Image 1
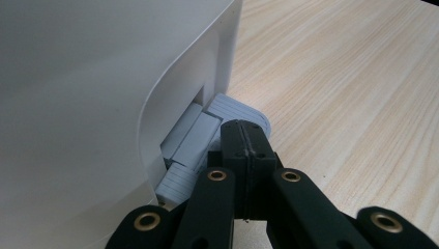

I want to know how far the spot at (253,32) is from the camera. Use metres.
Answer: 0.209 m.
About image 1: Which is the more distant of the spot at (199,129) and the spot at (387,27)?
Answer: The spot at (387,27).
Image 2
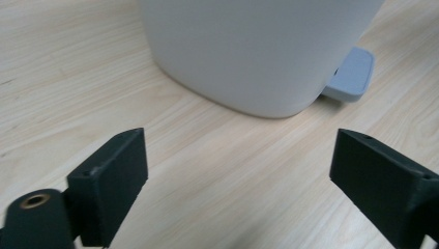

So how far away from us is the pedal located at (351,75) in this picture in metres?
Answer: 0.199 m.
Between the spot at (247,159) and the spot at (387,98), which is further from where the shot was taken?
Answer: The spot at (387,98).
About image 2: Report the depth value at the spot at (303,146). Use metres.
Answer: 0.187 m.
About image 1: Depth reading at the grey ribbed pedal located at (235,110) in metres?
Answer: 0.127 m.
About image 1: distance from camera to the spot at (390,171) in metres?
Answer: 0.127 m.
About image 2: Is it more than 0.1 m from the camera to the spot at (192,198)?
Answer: Yes.
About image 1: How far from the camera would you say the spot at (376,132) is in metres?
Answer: 0.144 m.
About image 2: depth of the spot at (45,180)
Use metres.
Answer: 0.160 m.
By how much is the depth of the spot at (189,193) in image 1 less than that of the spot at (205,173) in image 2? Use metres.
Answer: 0.082 m.
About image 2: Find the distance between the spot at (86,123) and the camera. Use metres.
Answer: 0.188 m.
